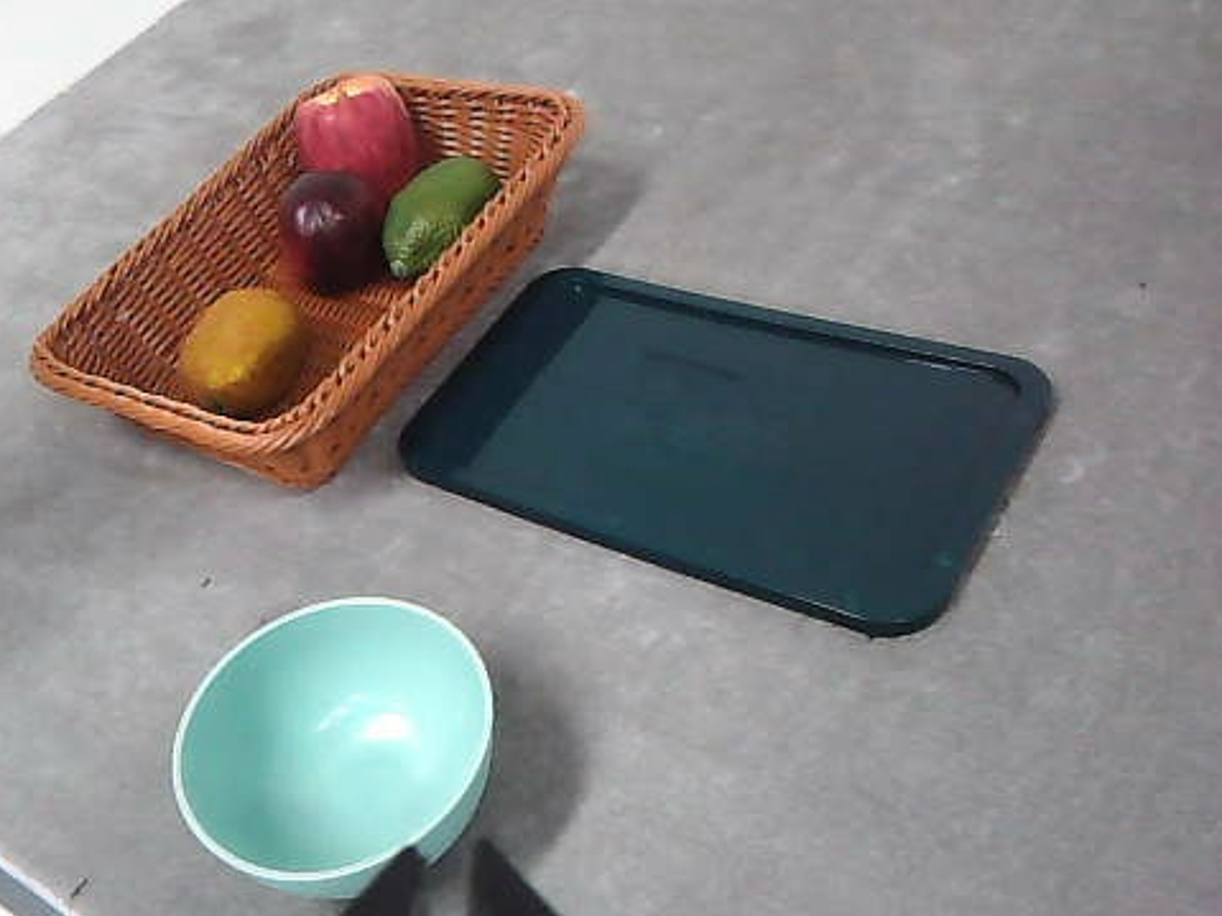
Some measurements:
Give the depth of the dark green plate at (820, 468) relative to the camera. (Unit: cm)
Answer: 50.6 cm
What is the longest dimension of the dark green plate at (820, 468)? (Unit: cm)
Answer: 26.8 cm
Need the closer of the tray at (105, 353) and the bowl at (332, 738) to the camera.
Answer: the bowl
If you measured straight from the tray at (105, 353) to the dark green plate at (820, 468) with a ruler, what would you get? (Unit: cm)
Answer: 37.4 cm
